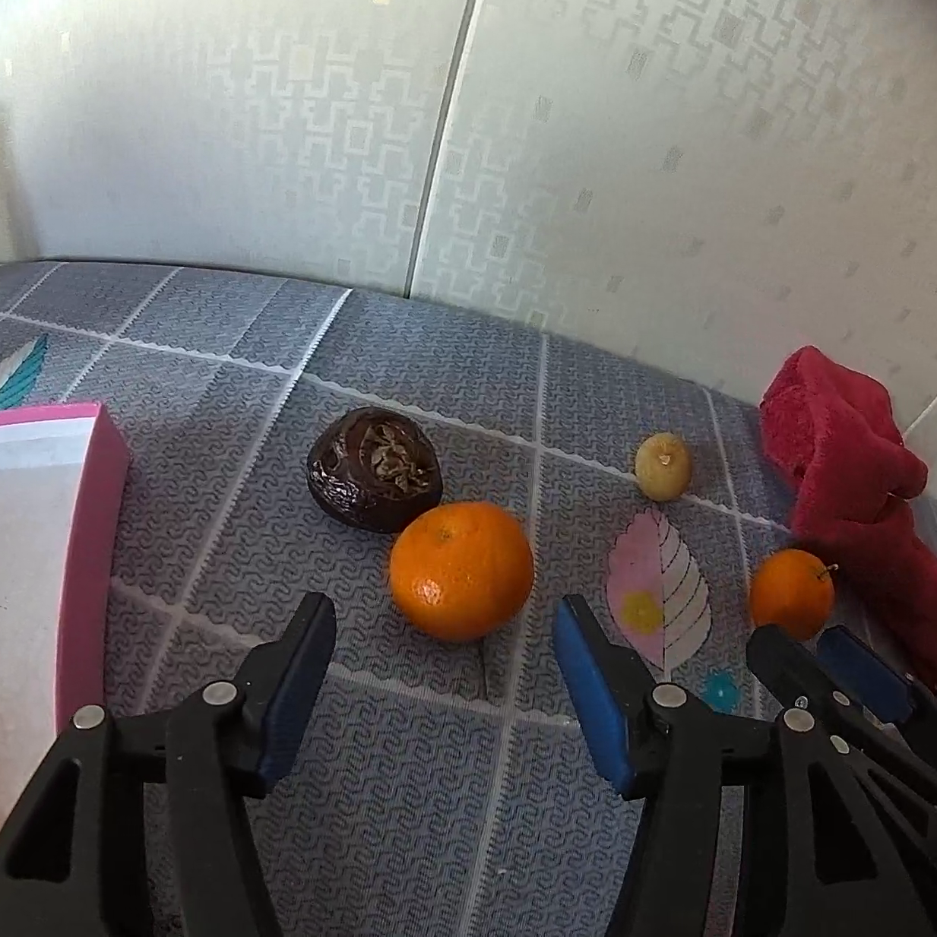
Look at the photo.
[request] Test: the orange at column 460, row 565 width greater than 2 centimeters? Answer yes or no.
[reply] yes
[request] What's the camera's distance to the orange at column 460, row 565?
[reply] That's 115 millimeters.
